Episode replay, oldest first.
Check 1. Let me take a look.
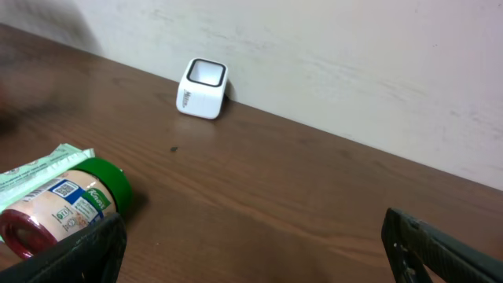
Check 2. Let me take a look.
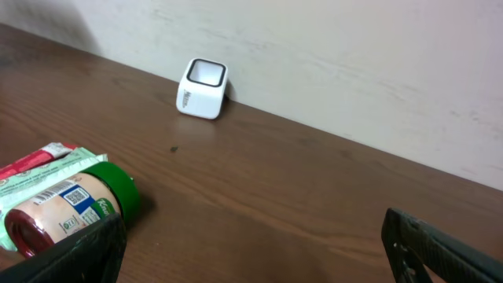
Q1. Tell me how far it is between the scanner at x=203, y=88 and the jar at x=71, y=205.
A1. 12.4 in

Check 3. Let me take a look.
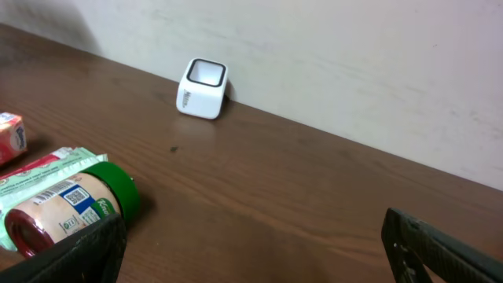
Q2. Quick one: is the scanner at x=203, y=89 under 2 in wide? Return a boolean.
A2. false

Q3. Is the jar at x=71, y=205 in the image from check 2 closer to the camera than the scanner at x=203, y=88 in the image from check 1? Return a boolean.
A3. true

